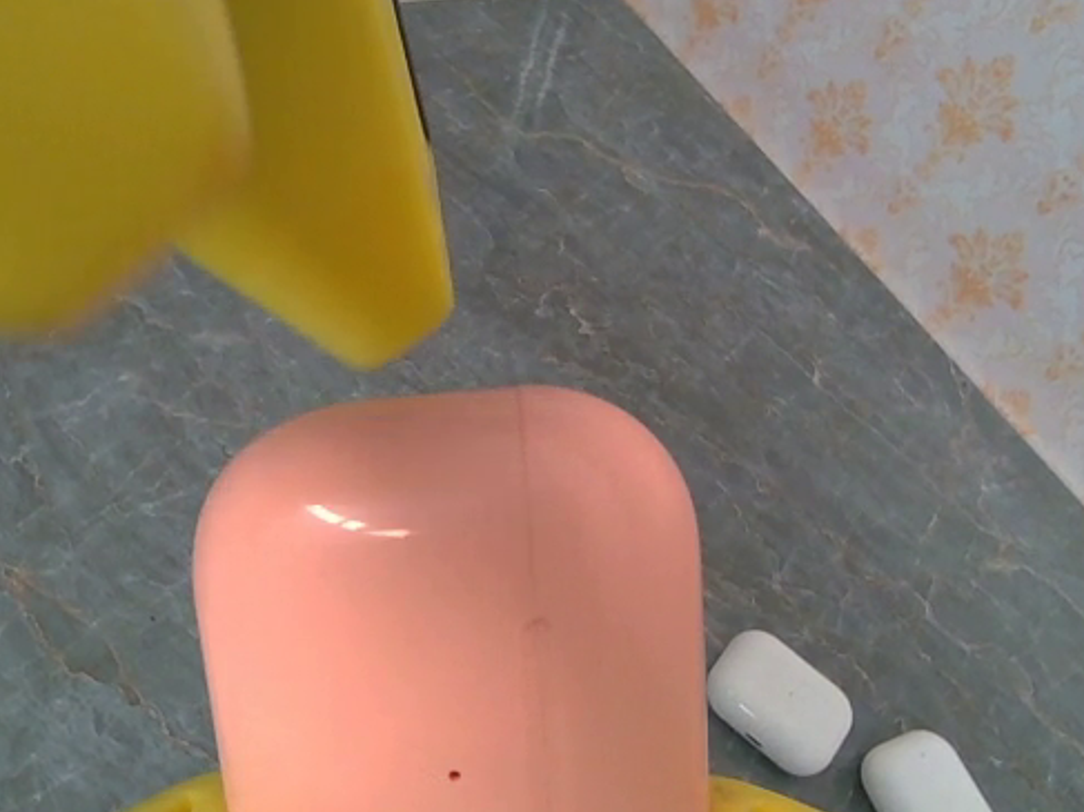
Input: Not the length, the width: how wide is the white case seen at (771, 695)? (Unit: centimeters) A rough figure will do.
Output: Approximately 6 cm.
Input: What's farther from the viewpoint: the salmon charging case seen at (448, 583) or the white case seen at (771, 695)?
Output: The white case.
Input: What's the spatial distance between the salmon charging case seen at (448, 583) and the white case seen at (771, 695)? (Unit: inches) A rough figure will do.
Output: Approximately 13 in.
